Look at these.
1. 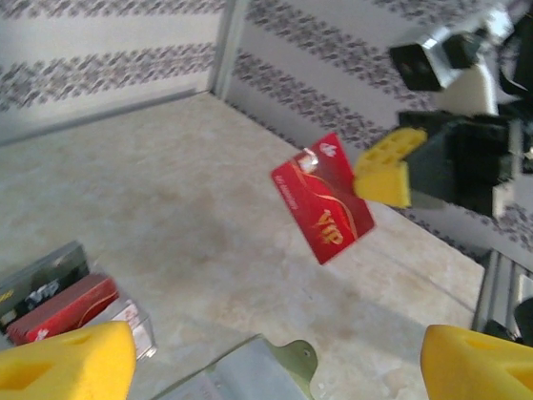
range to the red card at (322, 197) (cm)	25.9
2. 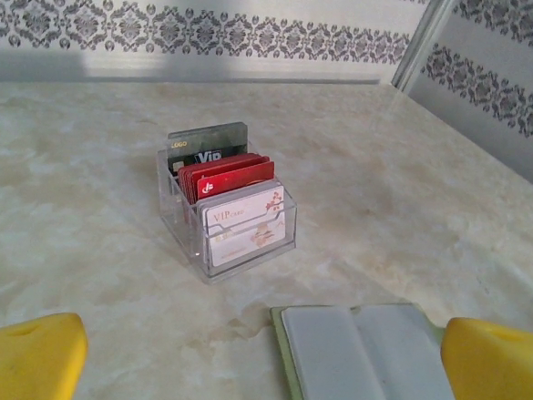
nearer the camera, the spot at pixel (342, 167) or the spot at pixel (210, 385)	spot at pixel (210, 385)
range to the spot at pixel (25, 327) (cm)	8.1
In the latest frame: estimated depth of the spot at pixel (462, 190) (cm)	54.8
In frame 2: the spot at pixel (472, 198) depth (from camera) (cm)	53.5
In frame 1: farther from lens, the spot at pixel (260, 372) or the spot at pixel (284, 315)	spot at pixel (284, 315)
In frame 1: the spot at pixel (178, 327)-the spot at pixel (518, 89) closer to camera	spot at pixel (518, 89)
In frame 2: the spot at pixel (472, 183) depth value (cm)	57.1
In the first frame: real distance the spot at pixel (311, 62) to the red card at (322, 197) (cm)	62.5
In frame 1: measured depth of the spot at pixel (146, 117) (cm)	74.0
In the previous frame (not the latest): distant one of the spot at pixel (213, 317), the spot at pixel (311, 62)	spot at pixel (311, 62)
